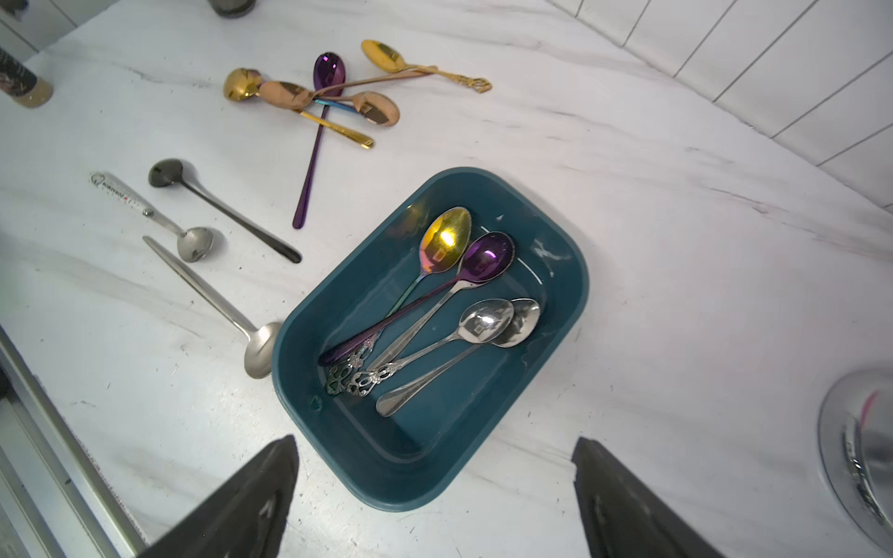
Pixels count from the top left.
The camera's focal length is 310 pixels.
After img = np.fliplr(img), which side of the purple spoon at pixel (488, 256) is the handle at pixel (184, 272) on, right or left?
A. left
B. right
B. right
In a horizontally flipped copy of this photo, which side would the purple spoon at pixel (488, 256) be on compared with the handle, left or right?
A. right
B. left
B. left
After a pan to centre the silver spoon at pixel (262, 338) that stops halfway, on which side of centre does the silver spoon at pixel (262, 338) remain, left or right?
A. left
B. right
A. left
